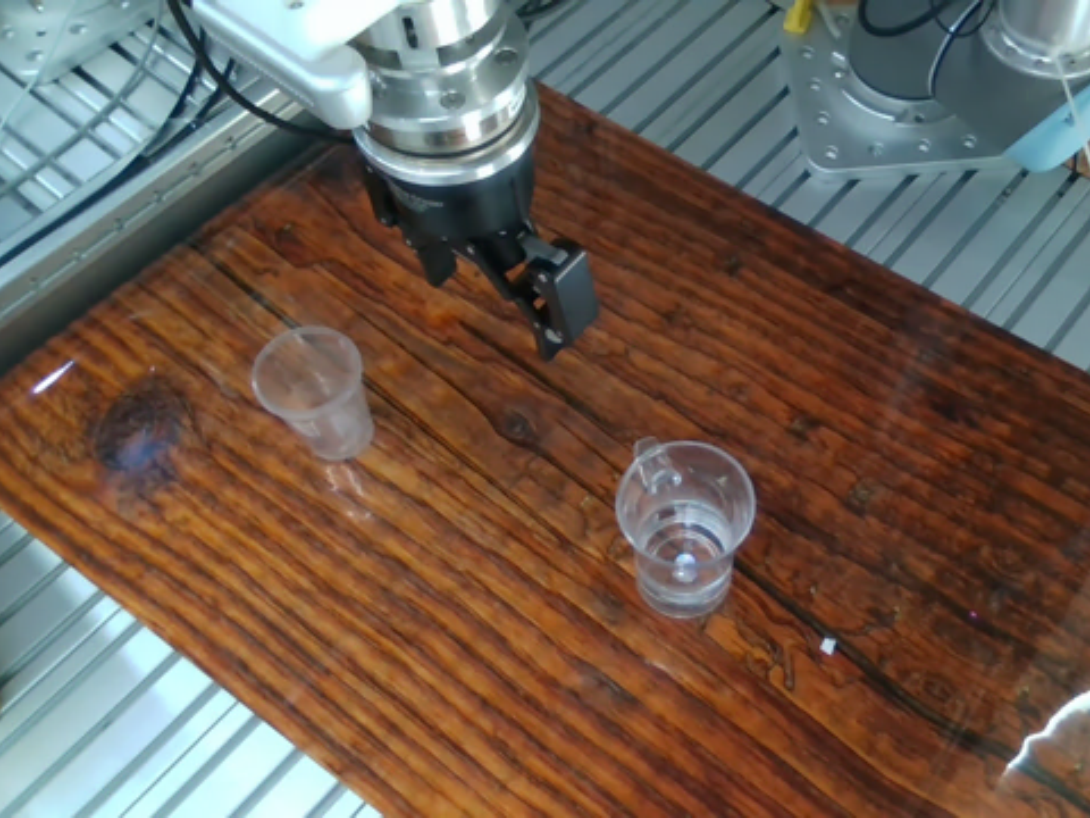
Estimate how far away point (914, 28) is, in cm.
91.5
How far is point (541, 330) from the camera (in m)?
0.59
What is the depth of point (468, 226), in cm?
52.3
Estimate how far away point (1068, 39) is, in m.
0.80
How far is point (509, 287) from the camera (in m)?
0.57
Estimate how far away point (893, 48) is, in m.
0.94
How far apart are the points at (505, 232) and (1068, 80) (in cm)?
51.5
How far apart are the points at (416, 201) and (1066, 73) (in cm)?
55.3
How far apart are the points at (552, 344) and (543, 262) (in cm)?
8.2
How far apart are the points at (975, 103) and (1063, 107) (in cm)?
8.0
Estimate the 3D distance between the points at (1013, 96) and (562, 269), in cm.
49.2
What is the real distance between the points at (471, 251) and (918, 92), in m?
0.58
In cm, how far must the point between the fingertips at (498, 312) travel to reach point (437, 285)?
4.4
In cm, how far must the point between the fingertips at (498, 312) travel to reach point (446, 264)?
4.5
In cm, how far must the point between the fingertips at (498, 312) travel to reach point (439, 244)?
5.4
